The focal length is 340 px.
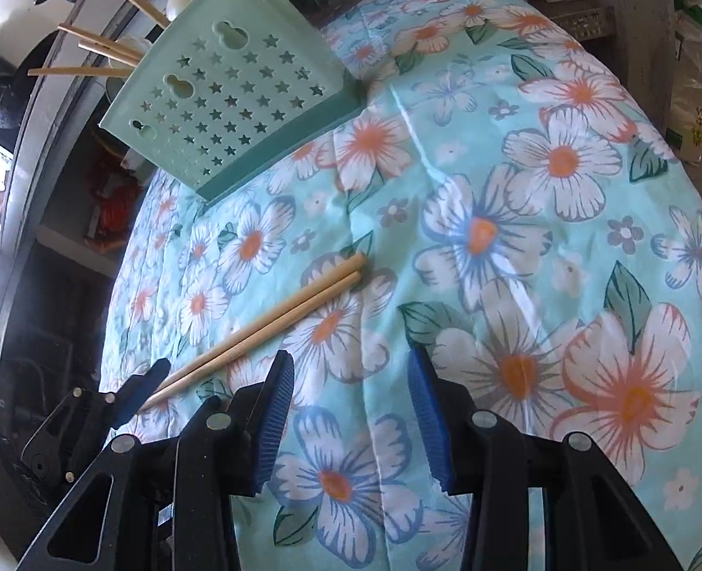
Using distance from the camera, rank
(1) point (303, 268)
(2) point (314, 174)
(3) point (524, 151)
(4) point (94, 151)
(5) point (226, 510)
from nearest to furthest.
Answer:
1. (5) point (226, 510)
2. (3) point (524, 151)
3. (1) point (303, 268)
4. (2) point (314, 174)
5. (4) point (94, 151)

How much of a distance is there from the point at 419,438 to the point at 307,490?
0.202ft

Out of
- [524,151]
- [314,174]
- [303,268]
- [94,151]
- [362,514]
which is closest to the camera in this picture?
[362,514]

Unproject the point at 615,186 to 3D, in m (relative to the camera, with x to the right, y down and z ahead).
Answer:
(0.124, -0.045, 0.115)

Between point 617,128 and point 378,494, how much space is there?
21.4 centimetres

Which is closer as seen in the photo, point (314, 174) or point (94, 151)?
point (314, 174)

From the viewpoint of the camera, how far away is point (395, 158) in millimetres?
185

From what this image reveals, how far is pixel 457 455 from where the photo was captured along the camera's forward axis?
6.9cm

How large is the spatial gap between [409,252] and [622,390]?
11.5 centimetres

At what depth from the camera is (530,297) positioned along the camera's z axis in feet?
0.404

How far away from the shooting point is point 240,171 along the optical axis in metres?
0.267

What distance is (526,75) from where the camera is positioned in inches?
6.27

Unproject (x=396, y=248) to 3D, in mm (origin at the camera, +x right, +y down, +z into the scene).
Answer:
(22, -18, 162)

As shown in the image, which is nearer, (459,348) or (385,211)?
(459,348)

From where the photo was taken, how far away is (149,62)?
168mm

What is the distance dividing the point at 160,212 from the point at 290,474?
361 millimetres

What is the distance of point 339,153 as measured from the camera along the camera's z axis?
0.674ft

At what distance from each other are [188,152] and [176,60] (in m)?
0.092

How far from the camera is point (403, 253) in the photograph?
0.160 metres

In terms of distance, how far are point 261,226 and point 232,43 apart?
13.1cm

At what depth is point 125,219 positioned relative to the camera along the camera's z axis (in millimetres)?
794

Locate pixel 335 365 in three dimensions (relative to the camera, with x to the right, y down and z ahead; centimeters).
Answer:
(-0.7, 3.7, 15.1)

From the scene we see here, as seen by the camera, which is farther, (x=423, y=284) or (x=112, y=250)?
(x=112, y=250)
